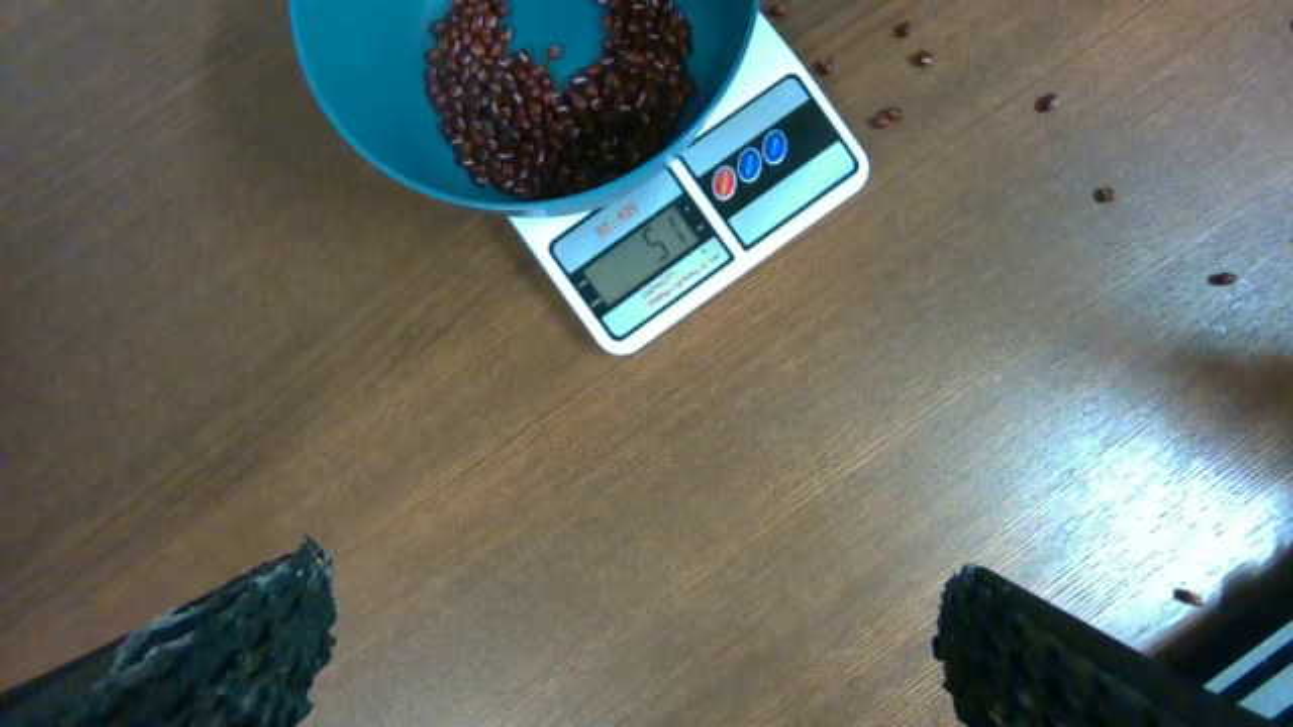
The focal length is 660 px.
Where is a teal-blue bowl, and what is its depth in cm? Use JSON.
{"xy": [360, 37], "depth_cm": 28.5}
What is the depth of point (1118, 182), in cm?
31.7
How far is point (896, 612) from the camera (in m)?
0.303
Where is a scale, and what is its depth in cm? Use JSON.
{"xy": [643, 255], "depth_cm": 30.3}
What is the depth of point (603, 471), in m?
0.313
